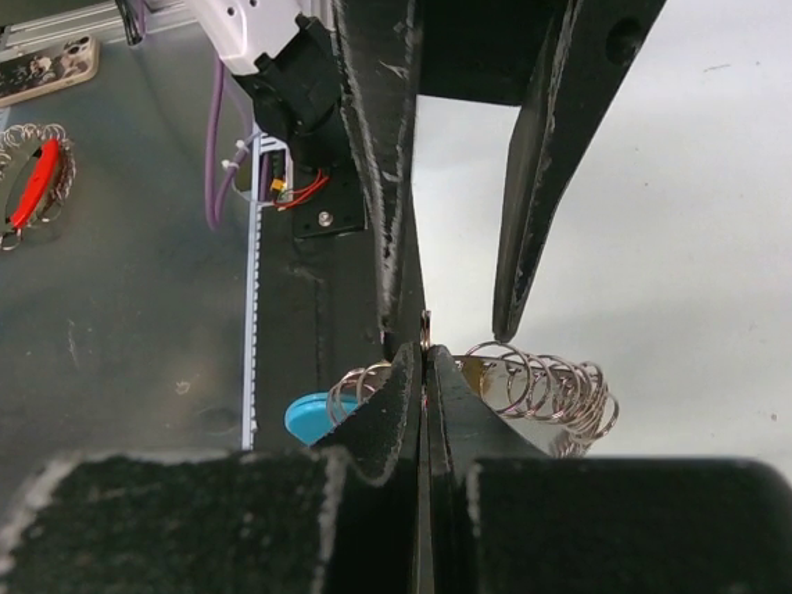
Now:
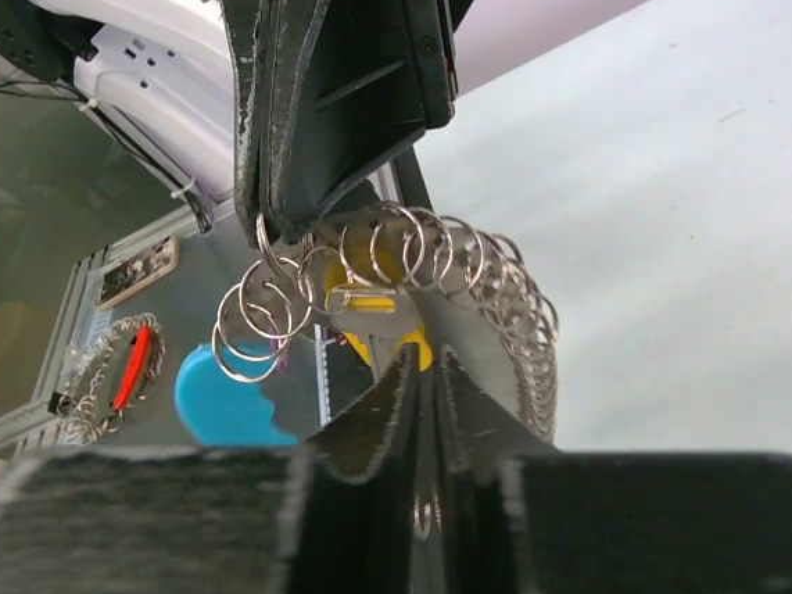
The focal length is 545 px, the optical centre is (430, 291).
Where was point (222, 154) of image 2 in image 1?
out of view
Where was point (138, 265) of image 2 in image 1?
[45, 63]
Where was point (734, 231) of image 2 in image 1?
[686, 187]
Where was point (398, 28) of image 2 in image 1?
moved
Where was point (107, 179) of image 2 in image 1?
out of view
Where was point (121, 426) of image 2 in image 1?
[18, 246]
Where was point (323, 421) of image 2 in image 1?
[249, 285]
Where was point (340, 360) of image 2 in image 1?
[275, 224]
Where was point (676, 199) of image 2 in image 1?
[642, 141]
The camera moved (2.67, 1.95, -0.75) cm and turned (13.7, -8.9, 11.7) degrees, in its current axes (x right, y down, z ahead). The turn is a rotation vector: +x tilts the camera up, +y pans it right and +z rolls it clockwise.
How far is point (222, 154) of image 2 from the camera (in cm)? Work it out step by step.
Match in image 1: out of view, so can't triangulate
Depth by eye ≈ 46.5 cm
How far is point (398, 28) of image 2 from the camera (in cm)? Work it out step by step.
Match in image 1: it moved, so can't triangulate
Depth by eye ≈ 16.9 cm
